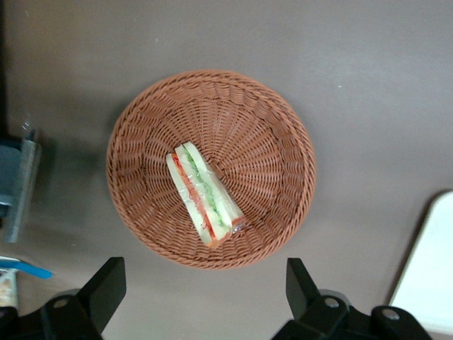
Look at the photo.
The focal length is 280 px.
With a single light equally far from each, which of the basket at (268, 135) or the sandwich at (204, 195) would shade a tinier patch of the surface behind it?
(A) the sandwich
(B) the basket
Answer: (A)
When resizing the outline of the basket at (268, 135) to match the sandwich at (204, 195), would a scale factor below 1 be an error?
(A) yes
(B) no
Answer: (B)
